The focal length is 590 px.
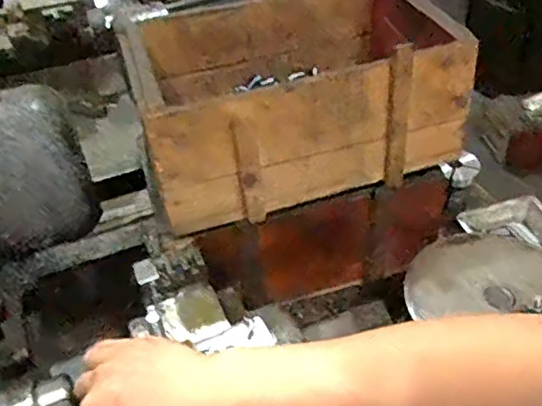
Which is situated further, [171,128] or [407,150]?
[407,150]

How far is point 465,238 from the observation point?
2.163 ft

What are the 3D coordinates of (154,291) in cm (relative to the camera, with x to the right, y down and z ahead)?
(-11.7, 8.9, 59.8)

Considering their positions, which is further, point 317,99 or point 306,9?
point 306,9

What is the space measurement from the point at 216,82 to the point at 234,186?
221 millimetres

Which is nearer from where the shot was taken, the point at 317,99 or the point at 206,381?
the point at 206,381

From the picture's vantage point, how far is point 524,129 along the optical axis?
2.232 meters

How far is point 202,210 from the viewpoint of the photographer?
24.75 inches

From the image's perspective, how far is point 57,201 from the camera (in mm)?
671

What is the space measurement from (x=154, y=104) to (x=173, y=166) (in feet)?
0.213

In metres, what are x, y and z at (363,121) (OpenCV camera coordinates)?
(0.100, -0.088, 0.631)

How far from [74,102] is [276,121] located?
2.566 ft

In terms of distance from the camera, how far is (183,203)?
2.028 ft

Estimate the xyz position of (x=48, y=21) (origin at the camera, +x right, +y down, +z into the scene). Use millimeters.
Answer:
(-423, -347, 1140)

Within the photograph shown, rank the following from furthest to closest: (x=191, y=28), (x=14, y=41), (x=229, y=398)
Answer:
(x=14, y=41) > (x=191, y=28) > (x=229, y=398)

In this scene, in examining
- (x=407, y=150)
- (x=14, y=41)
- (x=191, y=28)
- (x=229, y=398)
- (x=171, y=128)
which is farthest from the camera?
(x=14, y=41)

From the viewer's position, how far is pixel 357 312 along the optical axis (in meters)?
0.608

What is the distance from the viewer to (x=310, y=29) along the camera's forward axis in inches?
31.12

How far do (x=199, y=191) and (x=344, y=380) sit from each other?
12.62 inches

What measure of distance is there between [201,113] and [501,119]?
1.936 metres

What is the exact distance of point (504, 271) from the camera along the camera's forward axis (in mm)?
621

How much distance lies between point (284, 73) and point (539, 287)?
0.426m

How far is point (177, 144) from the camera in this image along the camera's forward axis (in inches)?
22.72
